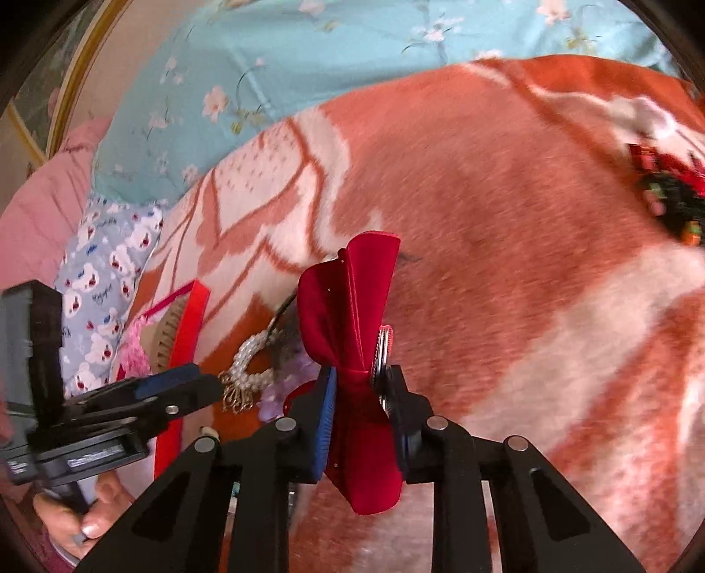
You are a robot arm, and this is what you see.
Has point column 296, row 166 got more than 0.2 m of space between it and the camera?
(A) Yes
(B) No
(A) Yes
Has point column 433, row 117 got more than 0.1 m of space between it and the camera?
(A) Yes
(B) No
(A) Yes
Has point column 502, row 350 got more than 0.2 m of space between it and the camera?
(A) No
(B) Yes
(A) No
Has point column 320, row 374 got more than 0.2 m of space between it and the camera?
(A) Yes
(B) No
(B) No
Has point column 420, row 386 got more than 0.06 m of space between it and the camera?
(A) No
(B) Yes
(B) Yes
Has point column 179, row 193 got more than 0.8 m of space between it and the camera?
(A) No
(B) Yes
(A) No
